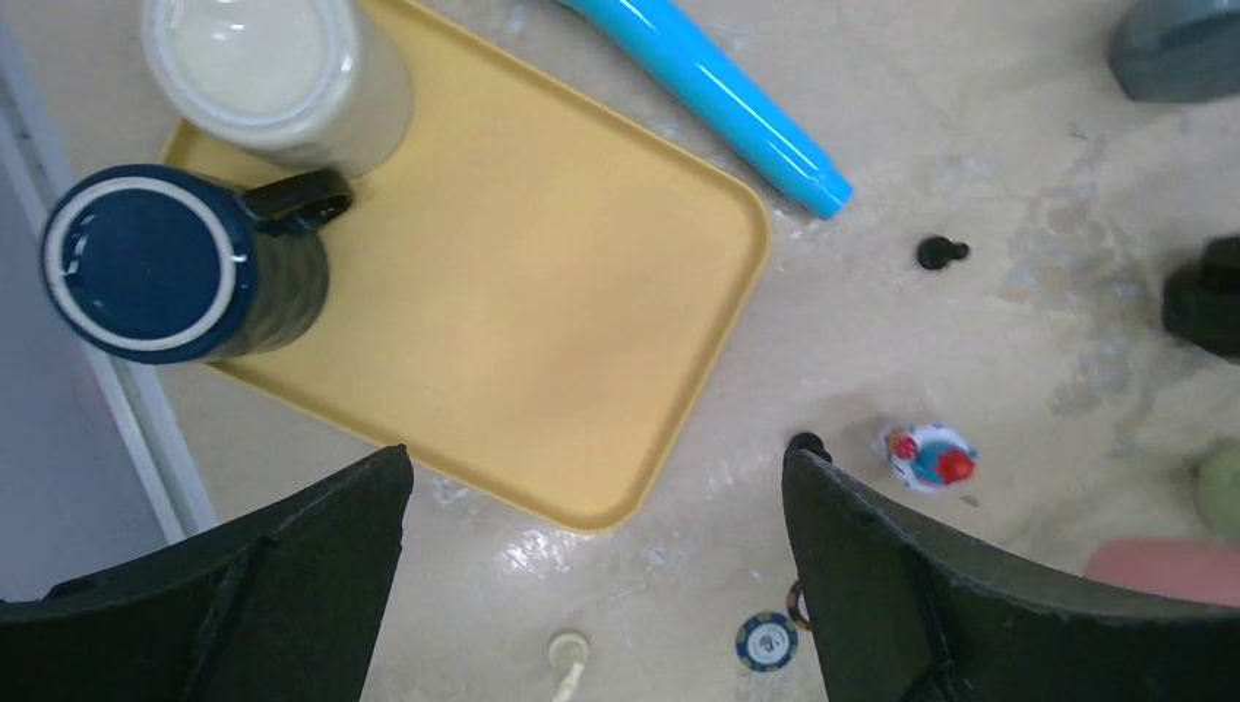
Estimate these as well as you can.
Find the black handle in the camera frame (x forward, y left, z up) and report its coordinates in centimetres.
[28.8, 15.1, 7.2]
Determine the vector, in centimetres, from the camera's origin to the dark blue mug, with components along x forward, y left, z up.
[25.4, 18.2, 4.1]
